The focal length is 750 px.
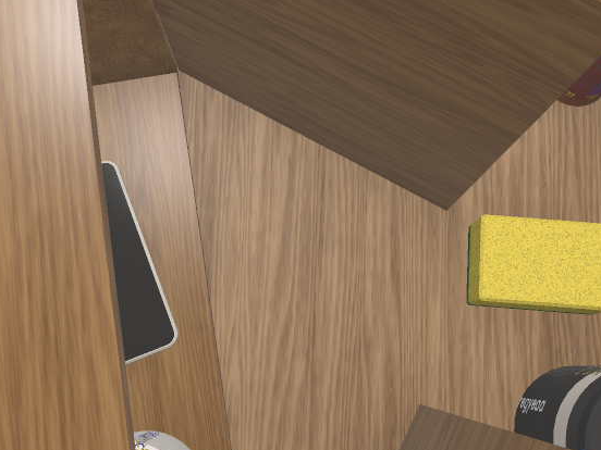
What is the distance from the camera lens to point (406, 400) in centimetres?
52.8

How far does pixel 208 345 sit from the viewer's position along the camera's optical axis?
52.6 cm

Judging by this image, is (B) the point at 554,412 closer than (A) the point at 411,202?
Yes

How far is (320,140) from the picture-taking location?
1.804ft

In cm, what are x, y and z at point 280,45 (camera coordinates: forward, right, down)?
(42.1, -1.1, -10.2)

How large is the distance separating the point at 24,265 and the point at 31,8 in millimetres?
86

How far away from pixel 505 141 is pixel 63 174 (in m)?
0.24

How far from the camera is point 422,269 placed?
0.55 m

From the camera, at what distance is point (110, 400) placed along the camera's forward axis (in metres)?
0.22

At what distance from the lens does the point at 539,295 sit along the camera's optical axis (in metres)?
0.50

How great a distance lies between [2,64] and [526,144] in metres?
0.42

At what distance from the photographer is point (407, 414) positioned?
52.6 centimetres

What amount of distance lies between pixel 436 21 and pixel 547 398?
10.69 inches

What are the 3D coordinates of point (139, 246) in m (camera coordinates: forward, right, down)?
(0.530, -0.115, 0.015)

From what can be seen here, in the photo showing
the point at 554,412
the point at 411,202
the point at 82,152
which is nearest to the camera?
the point at 82,152

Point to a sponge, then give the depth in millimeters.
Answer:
(541, 264), 507 millimeters

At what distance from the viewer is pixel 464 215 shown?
0.55m
